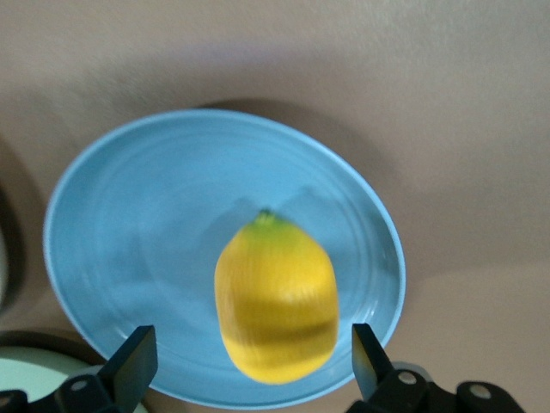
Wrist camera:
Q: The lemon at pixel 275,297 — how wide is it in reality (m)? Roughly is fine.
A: 0.06 m
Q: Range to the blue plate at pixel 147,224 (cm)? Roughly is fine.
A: 20 cm
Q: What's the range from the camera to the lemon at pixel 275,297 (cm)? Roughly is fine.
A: 13 cm
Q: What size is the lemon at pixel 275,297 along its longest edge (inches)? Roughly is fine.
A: 3 in
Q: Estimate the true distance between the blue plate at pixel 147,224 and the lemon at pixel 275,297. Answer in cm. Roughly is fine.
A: 10 cm
